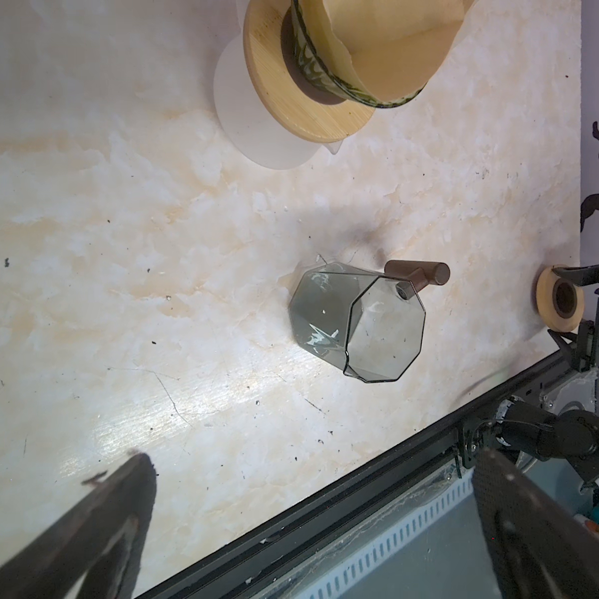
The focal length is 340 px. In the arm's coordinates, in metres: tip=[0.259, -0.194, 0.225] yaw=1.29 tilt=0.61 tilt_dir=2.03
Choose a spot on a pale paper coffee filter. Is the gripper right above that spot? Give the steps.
Pale paper coffee filter: pixel (382, 42)
Where the gripper would land: (191, 333)
Offset right in the image ≈ 0.097 m
Offset up in the image ≈ 0.183 m
Image right, in the arm's axes = (cos(yaw), sin(yaw)) = (cos(1.29), sin(1.29)) = (0.277, 0.961)
Image up, in the arm's axes = (-sin(yaw), cos(yaw)) = (-0.961, 0.277)
Move = offset right · image right + offset up · image up = 0.097 · (0.277, 0.961) + 0.183 · (-0.961, 0.277) = (-0.149, 0.144) m
Goal = tip + move = (0.259, -0.194) + (-0.149, 0.144) = (0.110, -0.050) m
Distance to move = √((-0.149)² + 0.144²) = 0.207 m
Lined up (within 0.02 m)? 0.207 ≥ 0.02, so no
